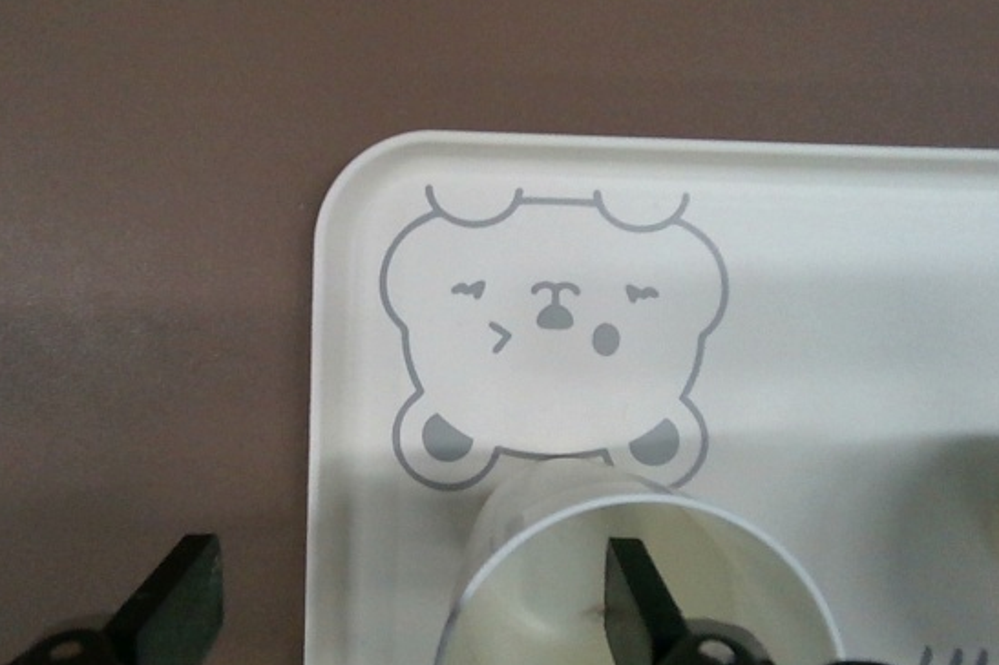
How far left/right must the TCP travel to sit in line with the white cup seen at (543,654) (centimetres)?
3.5 to the right

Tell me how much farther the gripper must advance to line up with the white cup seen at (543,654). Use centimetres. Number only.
3.6

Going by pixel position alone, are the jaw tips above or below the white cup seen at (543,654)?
above

